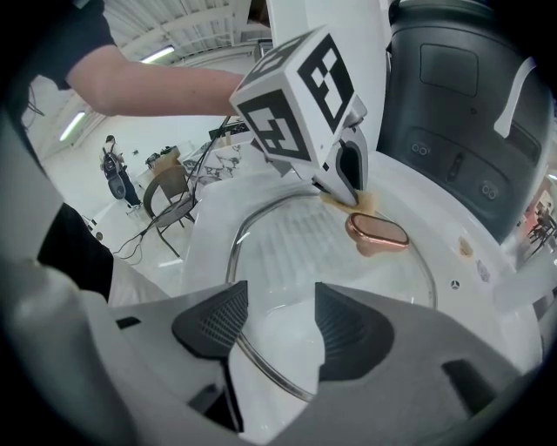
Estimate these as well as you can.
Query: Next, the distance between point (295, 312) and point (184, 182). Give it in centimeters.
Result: ~134 centimeters
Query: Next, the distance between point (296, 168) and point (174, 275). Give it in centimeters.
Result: ~156 centimeters
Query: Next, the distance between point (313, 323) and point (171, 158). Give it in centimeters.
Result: ~308 centimeters
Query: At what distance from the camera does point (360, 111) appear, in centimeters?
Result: ~9 centimeters
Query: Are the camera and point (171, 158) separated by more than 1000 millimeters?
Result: Yes
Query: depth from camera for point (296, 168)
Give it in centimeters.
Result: ~11 centimeters
